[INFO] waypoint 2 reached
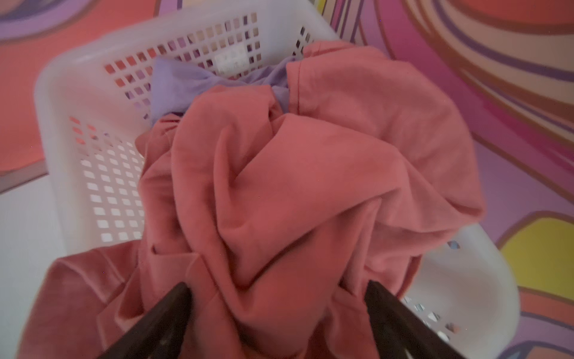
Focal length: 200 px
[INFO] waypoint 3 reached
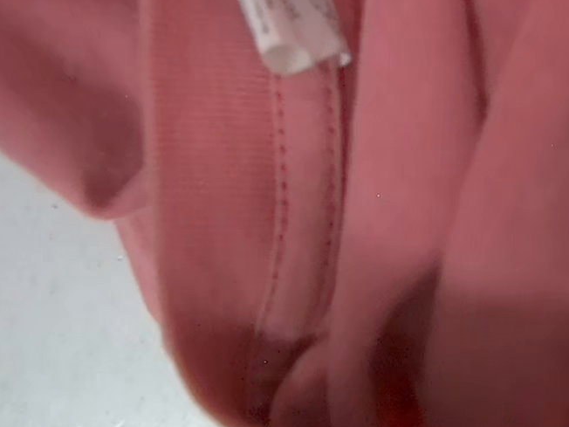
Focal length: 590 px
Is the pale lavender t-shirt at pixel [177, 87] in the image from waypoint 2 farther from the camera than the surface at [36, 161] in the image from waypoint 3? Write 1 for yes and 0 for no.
1
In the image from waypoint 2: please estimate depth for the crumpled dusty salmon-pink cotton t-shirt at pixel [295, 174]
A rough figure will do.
5 inches
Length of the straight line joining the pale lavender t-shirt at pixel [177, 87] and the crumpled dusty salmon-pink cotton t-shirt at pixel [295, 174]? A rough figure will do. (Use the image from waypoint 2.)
7 inches
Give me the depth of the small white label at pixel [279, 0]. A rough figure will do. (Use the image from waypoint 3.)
4 inches
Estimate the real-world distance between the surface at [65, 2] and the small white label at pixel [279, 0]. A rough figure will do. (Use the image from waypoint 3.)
3 inches
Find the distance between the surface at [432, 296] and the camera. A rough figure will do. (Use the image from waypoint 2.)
7 inches
